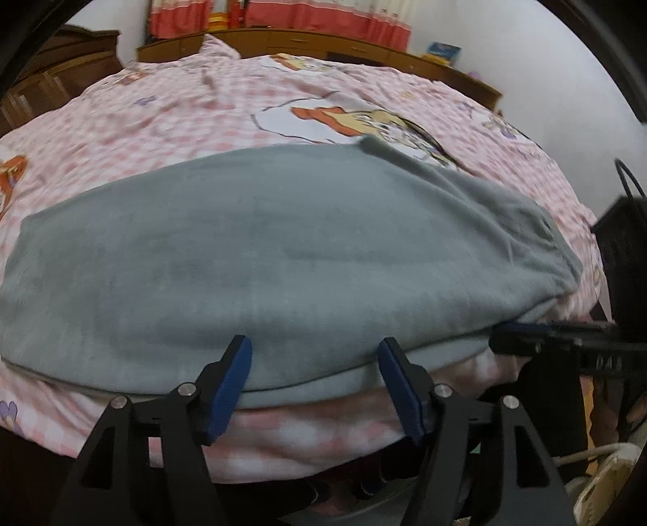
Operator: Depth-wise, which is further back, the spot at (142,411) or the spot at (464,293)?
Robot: It would be the spot at (464,293).
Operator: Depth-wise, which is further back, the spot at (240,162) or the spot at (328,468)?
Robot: It would be the spot at (240,162).
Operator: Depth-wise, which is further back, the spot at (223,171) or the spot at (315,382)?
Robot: It would be the spot at (223,171).
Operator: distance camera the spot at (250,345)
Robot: Estimated at 11.4 centimetres.
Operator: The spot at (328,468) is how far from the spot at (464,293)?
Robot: Straight line: 15.3 centimetres.
